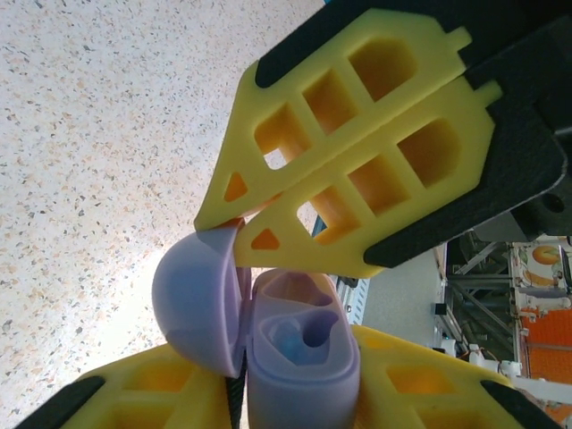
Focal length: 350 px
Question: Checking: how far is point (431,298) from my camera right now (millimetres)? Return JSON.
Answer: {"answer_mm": 828}

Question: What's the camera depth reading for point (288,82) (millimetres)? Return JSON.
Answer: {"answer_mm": 69}

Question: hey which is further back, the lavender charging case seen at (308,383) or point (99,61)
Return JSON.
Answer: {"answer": "point (99,61)"}

